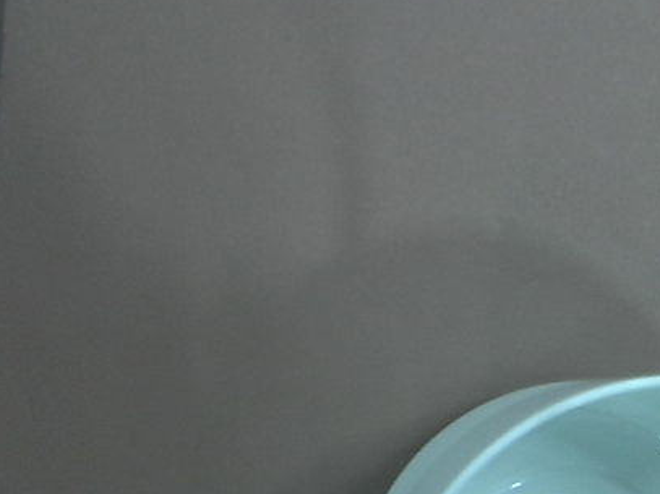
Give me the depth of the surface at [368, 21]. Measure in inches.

6.7 in

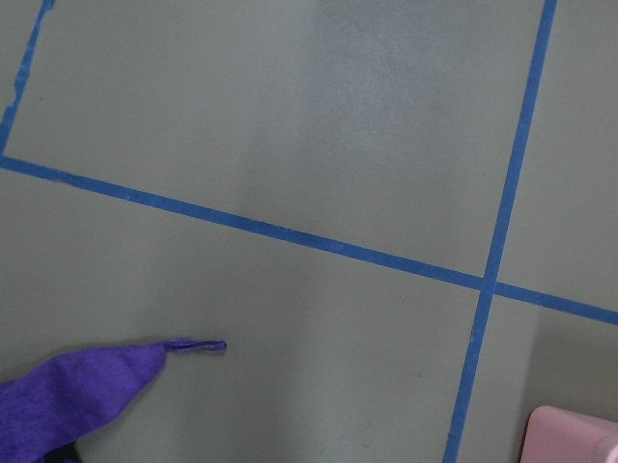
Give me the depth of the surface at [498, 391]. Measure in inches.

13.2 in

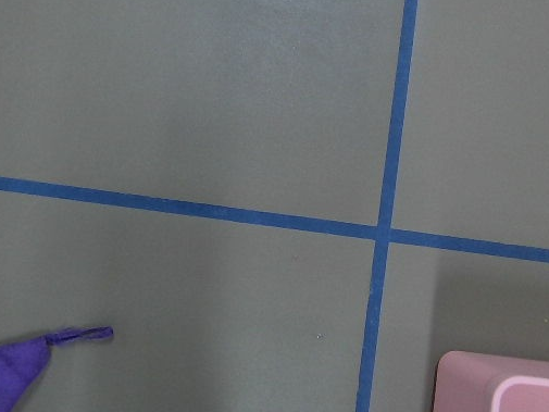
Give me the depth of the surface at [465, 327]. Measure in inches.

14.4 in

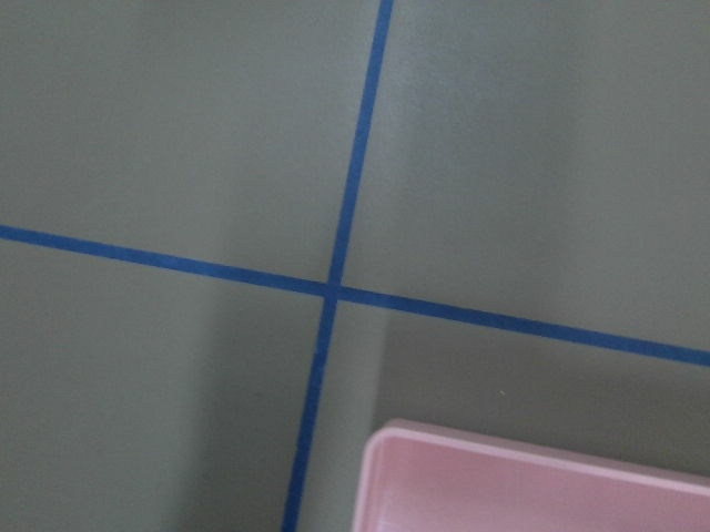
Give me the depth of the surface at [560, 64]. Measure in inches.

14.9 in

